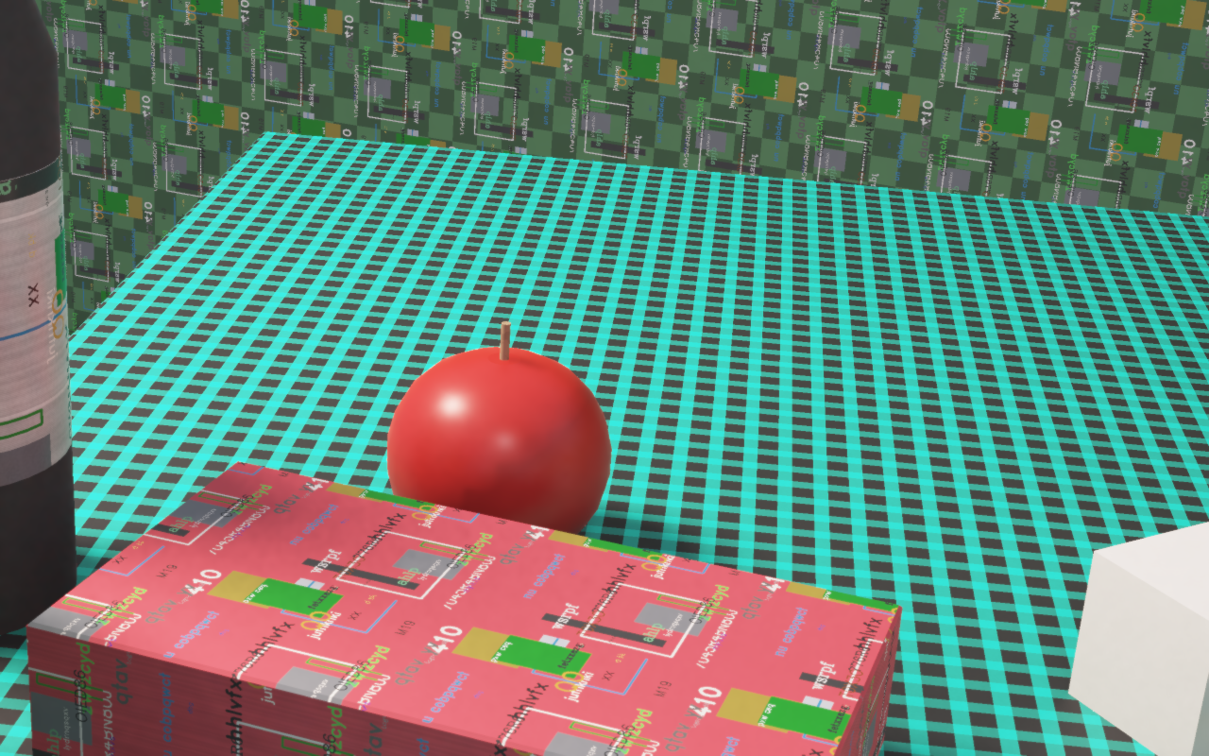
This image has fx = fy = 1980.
1. Estimate how far from the lens point x=363, y=633 is.
A: 72.1 centimetres B: 42.5 centimetres
B: 42.5 centimetres
2. please estimate depth for point x=486, y=449
A: 35.6 centimetres B: 50.7 centimetres
B: 50.7 centimetres
3. Could you check which is nearer to the camera, point x=565, y=391 or point x=291, y=667?
A: point x=565, y=391 B: point x=291, y=667
B: point x=291, y=667
